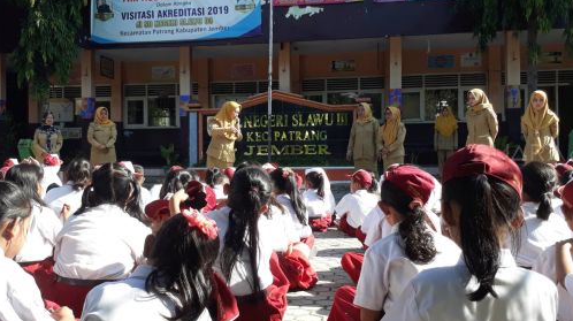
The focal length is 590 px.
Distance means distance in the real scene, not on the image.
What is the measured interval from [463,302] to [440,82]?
1291 centimetres

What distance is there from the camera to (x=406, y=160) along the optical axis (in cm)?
1277

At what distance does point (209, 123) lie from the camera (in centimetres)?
949

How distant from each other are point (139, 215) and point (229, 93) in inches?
438

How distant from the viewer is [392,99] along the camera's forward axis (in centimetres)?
1191

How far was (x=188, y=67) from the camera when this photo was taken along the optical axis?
40.9 ft

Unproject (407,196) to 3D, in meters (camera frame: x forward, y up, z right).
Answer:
(2.21, -0.13, 0.45)

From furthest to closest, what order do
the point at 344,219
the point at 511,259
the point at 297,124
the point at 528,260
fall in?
the point at 297,124 → the point at 344,219 → the point at 528,260 → the point at 511,259

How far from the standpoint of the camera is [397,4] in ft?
37.3

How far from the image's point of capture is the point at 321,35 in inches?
457

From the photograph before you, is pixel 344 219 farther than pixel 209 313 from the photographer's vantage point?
Yes

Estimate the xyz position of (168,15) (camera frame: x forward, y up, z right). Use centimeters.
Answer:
(1200, 298, -242)

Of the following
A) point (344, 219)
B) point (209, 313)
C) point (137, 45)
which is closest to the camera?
point (209, 313)

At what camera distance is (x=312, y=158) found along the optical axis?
10.3m

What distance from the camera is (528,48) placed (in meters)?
10.7

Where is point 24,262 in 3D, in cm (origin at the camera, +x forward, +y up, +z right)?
(346, -61, -156)

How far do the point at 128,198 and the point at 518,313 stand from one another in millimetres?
2376

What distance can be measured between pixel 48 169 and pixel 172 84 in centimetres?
863

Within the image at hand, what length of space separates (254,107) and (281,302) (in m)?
7.36

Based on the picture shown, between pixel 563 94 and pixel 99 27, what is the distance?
1027 centimetres

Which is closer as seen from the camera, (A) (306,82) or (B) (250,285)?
(B) (250,285)

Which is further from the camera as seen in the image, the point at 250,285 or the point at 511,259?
the point at 250,285

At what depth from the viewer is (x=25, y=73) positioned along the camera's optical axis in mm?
11264
